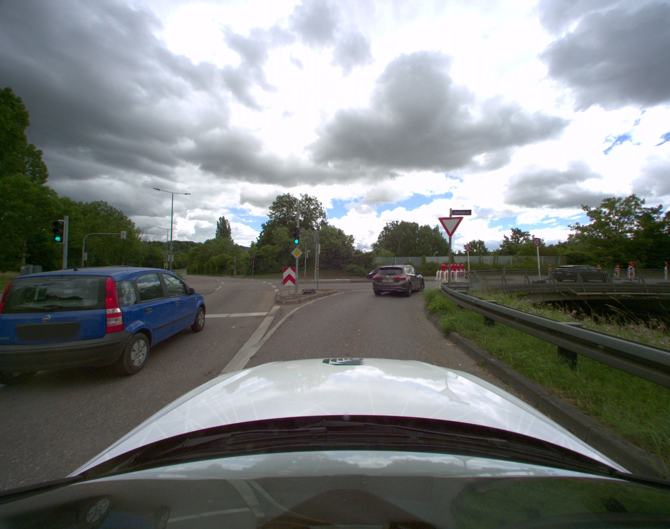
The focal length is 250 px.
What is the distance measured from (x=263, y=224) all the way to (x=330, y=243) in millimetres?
21544

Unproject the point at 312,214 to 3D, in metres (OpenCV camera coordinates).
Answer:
(-4.39, -7.81, 40.89)

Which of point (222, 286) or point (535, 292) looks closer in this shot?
point (535, 292)

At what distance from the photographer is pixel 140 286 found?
151 inches

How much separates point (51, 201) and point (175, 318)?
2989 centimetres

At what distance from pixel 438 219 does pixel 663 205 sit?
4396cm

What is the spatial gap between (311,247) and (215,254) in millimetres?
34744

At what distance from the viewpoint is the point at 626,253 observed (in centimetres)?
3243

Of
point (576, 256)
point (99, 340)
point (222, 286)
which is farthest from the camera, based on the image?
point (576, 256)

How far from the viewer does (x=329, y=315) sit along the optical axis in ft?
24.9

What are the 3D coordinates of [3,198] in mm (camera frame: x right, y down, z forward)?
(-27448, -5228, 20477)

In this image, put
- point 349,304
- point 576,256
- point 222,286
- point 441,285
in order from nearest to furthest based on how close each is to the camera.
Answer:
point 349,304 → point 441,285 → point 222,286 → point 576,256

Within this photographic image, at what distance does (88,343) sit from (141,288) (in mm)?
992

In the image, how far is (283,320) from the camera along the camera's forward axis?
22.6ft

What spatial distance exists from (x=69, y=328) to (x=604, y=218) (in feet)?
166

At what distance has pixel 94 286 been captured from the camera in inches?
133

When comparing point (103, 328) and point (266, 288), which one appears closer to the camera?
point (103, 328)

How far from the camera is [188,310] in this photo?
5.15 meters

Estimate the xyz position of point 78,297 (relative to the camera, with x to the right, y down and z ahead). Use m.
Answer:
(-4.02, 0.53, 3.87)

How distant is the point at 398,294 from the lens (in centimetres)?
1261

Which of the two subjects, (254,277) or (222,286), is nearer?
(222,286)

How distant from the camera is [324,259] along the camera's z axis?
32.1 meters

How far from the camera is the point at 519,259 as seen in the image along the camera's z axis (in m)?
34.1
